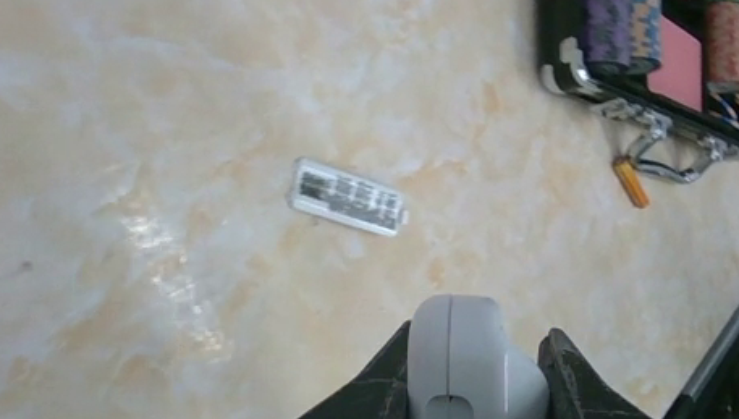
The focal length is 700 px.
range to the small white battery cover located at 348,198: 13.1 in.
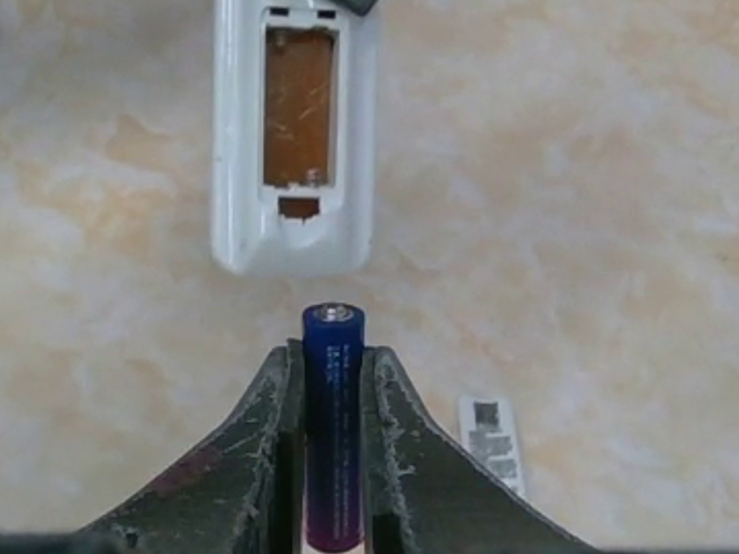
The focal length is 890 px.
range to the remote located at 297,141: 10.0 in.
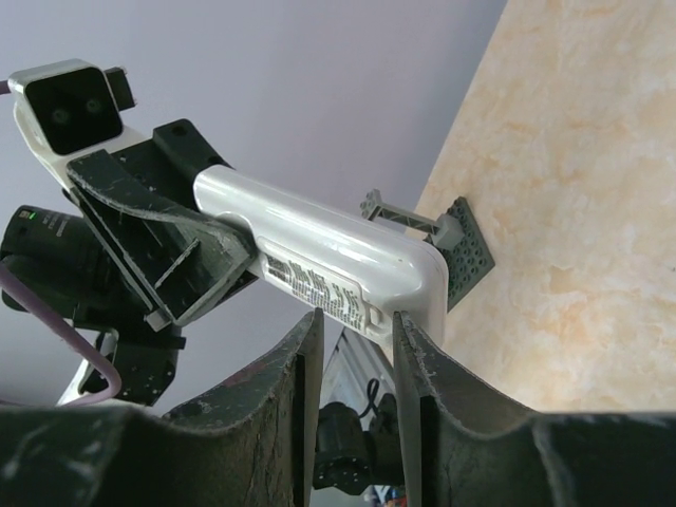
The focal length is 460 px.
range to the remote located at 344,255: 6.2 in.
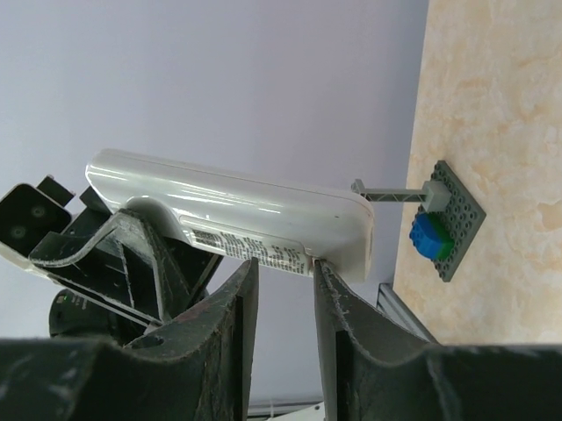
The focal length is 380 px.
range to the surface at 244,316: 4.2 in.
